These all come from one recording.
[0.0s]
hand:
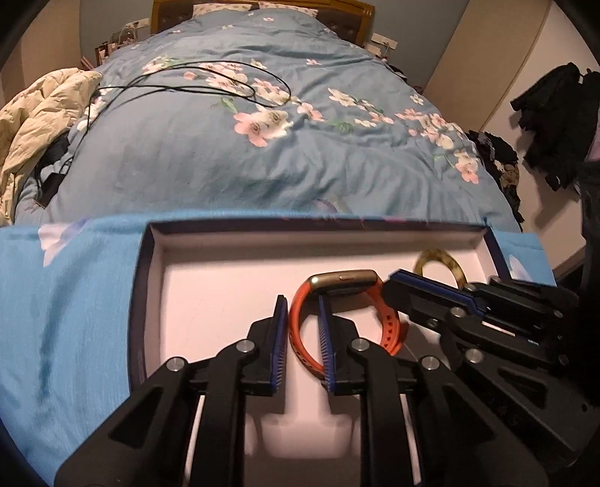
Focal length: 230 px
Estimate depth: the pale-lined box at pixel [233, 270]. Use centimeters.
13.6
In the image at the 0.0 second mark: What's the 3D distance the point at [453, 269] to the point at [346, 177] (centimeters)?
22.4
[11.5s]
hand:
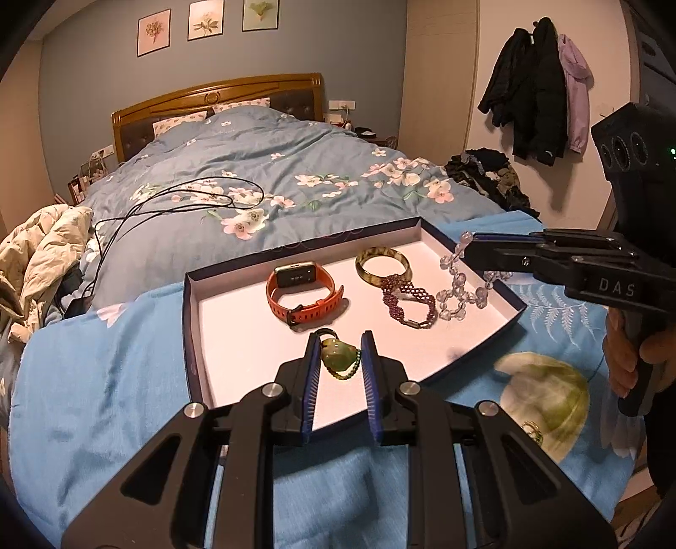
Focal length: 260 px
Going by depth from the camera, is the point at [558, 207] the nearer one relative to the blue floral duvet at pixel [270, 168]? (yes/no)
No
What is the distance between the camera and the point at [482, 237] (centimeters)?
14.1
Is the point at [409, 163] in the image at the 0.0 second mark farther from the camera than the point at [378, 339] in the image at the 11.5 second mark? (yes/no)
Yes
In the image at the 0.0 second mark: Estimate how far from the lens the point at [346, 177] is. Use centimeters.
34.6
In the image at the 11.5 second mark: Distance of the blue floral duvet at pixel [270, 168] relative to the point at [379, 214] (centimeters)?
50.5
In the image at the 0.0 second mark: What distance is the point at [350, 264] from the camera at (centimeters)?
15.6
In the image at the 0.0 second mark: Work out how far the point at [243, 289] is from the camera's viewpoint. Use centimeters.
13.1
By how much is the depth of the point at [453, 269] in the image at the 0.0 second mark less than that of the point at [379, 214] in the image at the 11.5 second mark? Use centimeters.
46.2
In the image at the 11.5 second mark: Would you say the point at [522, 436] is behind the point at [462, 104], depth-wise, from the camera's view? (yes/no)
No
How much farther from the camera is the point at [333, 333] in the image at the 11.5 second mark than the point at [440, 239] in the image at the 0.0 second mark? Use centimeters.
4.5
